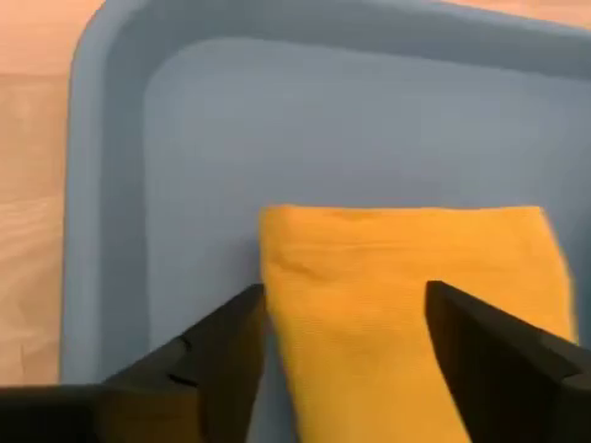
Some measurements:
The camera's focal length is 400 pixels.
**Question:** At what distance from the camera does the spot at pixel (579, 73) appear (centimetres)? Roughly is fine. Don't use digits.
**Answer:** Twenty-six centimetres.

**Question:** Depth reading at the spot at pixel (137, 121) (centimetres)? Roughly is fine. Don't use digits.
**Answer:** Sixteen centimetres.

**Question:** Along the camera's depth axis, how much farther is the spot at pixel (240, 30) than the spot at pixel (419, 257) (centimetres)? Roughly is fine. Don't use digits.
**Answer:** Three centimetres.

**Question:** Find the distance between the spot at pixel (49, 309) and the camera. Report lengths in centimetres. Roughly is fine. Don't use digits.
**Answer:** Thirteen centimetres.

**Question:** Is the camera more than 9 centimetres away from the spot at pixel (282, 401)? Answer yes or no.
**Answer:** Yes.

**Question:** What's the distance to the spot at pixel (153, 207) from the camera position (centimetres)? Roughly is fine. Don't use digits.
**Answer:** Fifteen centimetres.

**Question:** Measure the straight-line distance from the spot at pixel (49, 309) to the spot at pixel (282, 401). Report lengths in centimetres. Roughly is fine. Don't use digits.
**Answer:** Eight centimetres.

